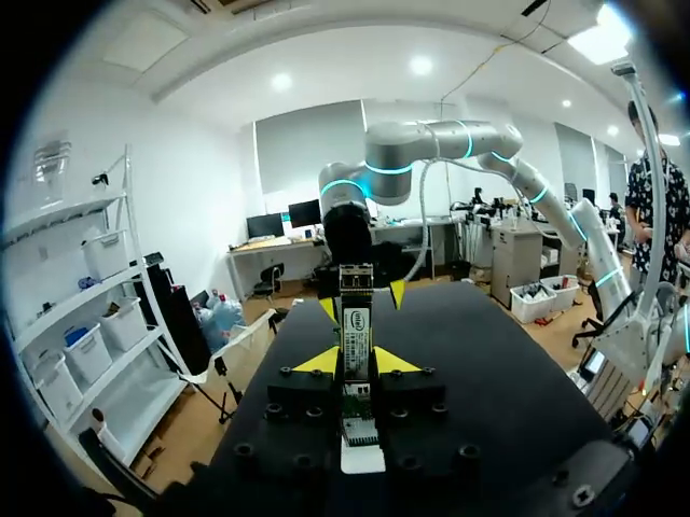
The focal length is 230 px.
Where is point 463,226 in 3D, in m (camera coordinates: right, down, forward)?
(1.363, -0.469, 2.634)

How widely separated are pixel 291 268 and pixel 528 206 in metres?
3.526

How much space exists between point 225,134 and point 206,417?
3.392m

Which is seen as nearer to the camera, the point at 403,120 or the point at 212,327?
the point at 212,327

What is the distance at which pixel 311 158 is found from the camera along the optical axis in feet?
9.624

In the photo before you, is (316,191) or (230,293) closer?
(230,293)

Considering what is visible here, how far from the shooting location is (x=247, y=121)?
2.628 meters

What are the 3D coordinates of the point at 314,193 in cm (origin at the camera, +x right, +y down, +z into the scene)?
(-58.6, -99.5, 307.2)

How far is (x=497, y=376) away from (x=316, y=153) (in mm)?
3227

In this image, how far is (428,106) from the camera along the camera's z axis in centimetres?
263.0

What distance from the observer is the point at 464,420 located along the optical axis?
0.281 metres

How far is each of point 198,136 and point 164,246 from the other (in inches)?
57.25

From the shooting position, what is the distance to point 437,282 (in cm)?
269.5

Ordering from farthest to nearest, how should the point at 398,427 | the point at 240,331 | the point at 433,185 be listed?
the point at 433,185, the point at 240,331, the point at 398,427

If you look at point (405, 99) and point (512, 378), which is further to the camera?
point (405, 99)

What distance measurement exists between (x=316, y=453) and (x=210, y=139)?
3.298 metres

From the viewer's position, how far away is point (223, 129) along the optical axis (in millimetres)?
2426

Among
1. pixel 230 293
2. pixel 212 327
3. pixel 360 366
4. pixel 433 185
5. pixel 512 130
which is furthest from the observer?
pixel 433 185

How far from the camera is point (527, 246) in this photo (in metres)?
1.623

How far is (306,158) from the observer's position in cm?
293.4

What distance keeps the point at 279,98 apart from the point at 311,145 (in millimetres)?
860

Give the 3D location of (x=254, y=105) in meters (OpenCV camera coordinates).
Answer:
(-1.301, -2.050, 2.188)

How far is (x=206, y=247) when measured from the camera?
2.198 m
